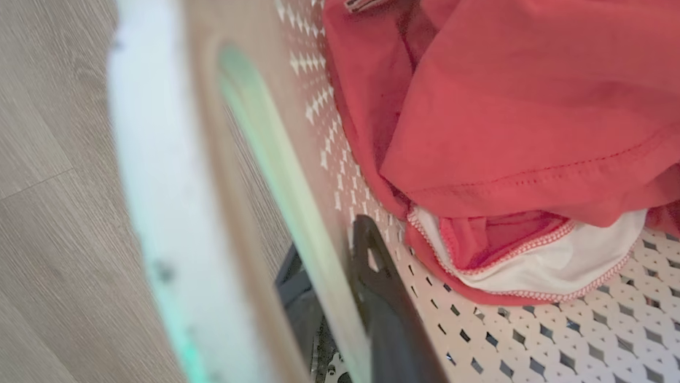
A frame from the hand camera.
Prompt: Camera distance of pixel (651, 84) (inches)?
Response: 4.1 inches

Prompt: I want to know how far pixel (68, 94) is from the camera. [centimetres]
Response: 37.1 centimetres

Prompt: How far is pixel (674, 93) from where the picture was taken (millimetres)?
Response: 106 millimetres

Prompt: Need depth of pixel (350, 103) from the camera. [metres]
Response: 0.145 metres

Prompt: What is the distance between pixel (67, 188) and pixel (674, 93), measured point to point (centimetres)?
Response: 51.6 centimetres

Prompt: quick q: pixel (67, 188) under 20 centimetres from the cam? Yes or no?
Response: no

